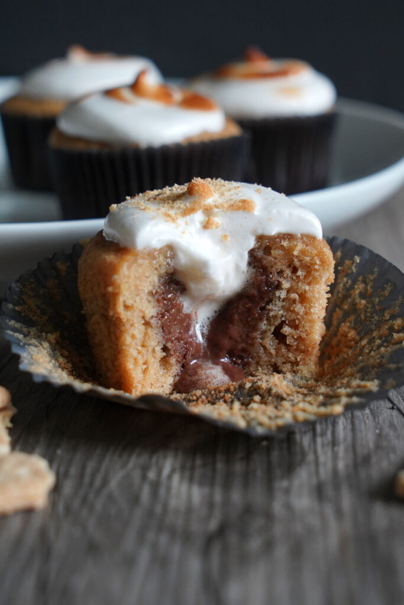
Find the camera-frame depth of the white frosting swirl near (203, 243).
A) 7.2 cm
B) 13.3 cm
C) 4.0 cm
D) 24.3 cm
D
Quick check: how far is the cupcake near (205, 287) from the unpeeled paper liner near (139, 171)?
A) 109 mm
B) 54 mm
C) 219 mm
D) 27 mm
A
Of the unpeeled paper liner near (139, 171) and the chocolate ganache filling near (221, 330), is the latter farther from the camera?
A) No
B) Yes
A
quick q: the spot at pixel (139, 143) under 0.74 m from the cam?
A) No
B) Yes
B
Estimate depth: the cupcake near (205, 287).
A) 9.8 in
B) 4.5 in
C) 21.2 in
A
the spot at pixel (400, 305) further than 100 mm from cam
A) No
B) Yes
B
